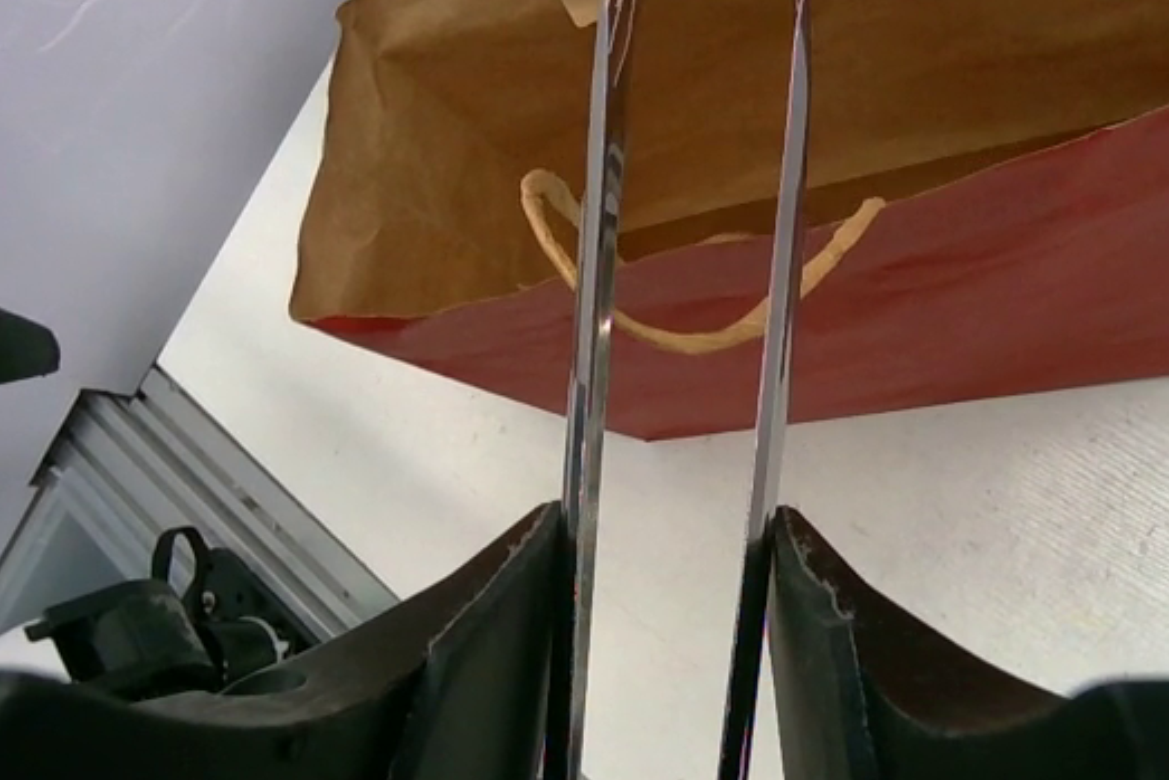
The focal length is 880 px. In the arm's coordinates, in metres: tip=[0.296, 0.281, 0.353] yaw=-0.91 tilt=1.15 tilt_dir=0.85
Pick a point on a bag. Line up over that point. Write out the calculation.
Bag: pixel (1114, 90)
Spot straight below the gripper: (944, 594)
Offset right in the image ≈ 0.096 m
Offset up in the image ≈ 0.207 m
Image right, in the arm's axes = (cos(yaw), sin(yaw)) = (cos(-0.91), sin(-0.91)) = (0.614, -0.790)
Image up, in the arm's axes = (-sin(yaw), cos(yaw)) = (0.790, 0.614)
Move = offset right · image right + offset up · image up = 0.096 · (0.614, -0.790) + 0.207 · (0.790, 0.614) = (0.222, 0.051) m
Goal = tip + move = (0.296, 0.281) + (0.222, 0.051) = (0.518, 0.332) m
Distance to move = √(0.222² + 0.051²) = 0.228 m
Lined up before the move (within 0.02 m)? 0.228 ≥ 0.02, so no
